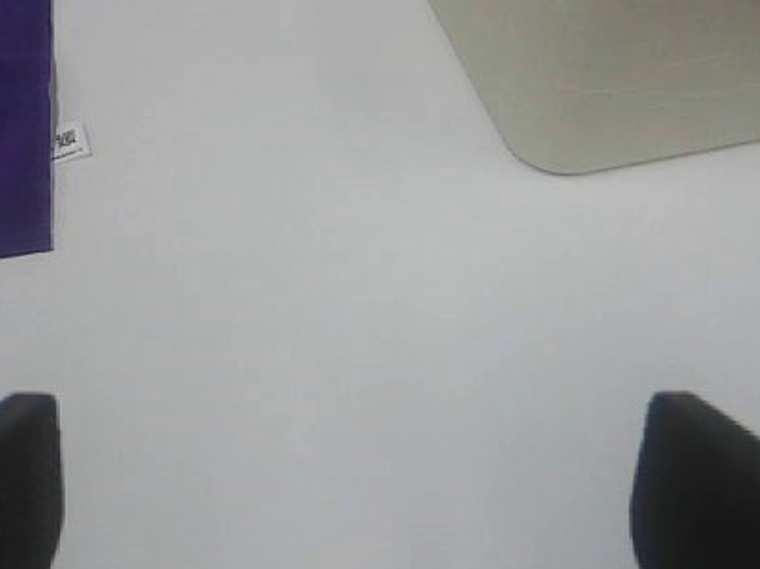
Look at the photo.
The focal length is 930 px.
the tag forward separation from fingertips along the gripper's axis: 35.3 cm
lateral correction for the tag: left
